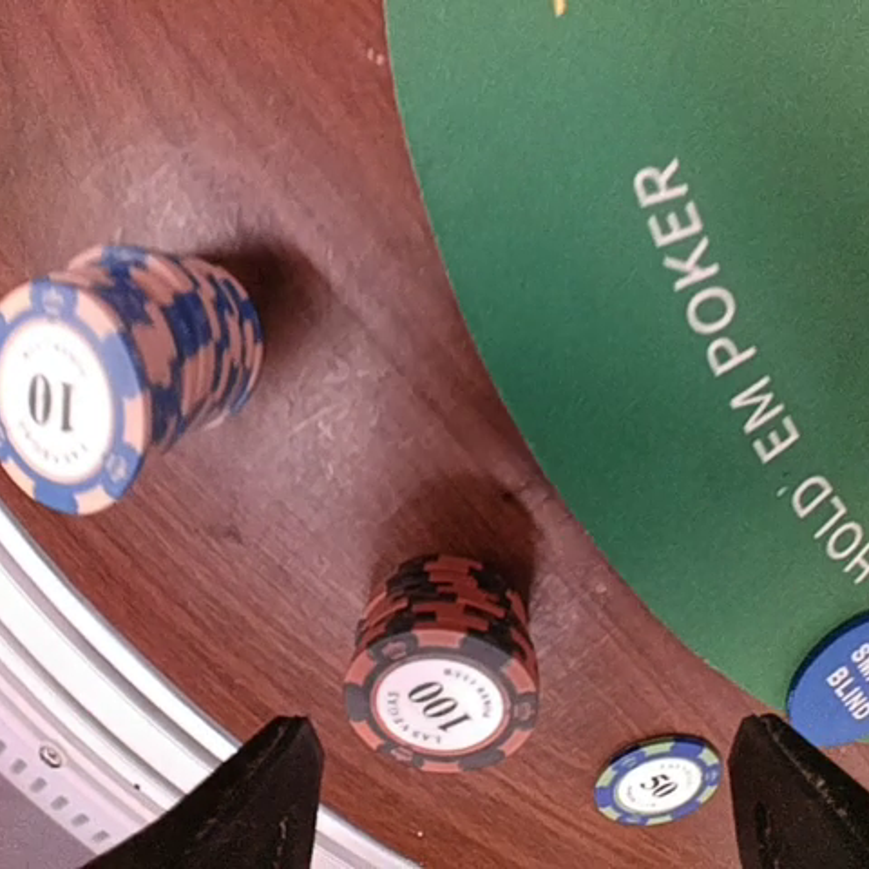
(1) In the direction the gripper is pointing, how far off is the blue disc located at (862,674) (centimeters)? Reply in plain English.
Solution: Ignoring sideways offset, the blue disc located at (862,674) is ahead of the fingertips along the approach axis by 4.6 cm.
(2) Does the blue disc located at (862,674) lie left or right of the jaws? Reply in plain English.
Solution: Measured against the claw, the blue disc located at (862,674) lies right.
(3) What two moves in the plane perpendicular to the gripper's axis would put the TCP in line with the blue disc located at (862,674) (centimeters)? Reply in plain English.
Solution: The in-plane displacement from the gripper axis to the blue disc located at (862,674) amounts to 9.9 cm right and 3.8 cm down.
